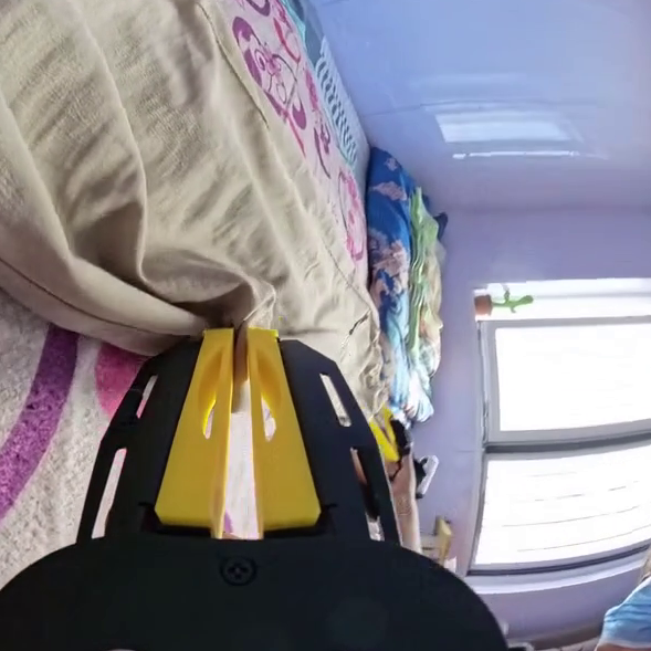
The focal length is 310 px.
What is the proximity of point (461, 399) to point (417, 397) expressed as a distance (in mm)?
480

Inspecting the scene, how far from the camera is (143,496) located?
0.183 feet

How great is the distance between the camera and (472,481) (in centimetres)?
137.3

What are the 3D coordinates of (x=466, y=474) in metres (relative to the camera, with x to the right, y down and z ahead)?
(0.732, 0.711, 1.391)

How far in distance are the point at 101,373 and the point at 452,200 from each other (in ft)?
6.891

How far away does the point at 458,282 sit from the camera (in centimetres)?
175.9

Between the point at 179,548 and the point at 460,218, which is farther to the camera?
the point at 460,218

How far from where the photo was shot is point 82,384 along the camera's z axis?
0.128 metres

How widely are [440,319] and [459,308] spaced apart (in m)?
0.226

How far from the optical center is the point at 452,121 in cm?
136.4

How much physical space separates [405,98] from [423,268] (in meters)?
0.833

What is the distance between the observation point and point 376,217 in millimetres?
1221

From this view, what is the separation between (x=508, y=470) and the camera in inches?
58.61

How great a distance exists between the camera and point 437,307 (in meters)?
1.502

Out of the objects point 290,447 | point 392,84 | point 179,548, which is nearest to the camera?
point 179,548

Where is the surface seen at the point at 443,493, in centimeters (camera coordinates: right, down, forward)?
(62.3, 80.5, 138.7)

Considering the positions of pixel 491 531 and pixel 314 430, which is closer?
pixel 314 430

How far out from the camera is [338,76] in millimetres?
1094

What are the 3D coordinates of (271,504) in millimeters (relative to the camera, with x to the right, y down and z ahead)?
(-11, 41, 64)

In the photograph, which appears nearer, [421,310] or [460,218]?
[421,310]

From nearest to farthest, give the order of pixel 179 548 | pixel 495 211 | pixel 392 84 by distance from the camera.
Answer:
pixel 179 548 < pixel 392 84 < pixel 495 211

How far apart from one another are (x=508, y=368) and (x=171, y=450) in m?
1.865
